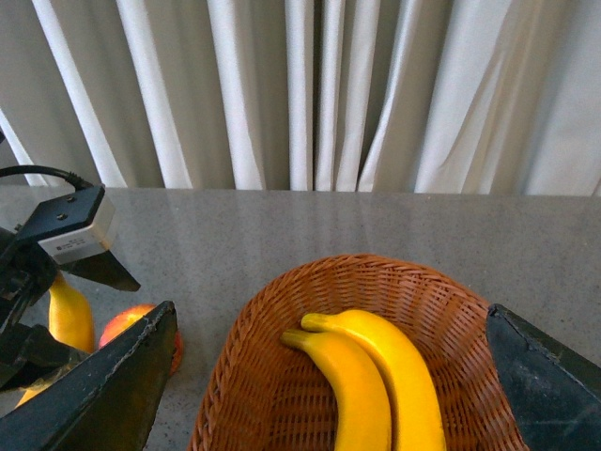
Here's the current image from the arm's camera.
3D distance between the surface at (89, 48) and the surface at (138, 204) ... 10 in
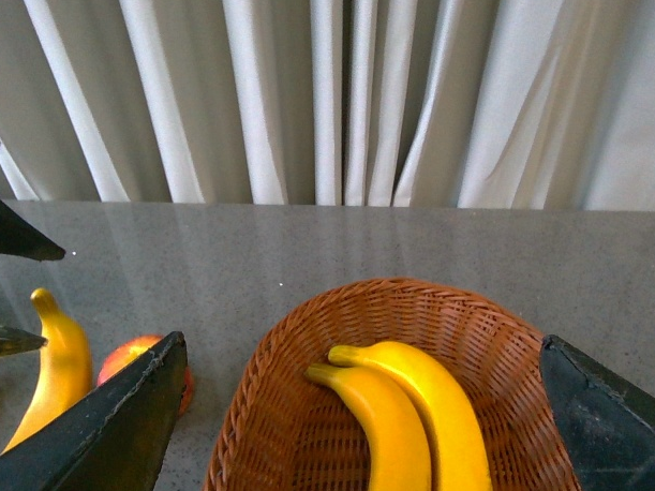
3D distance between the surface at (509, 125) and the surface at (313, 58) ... 10 in
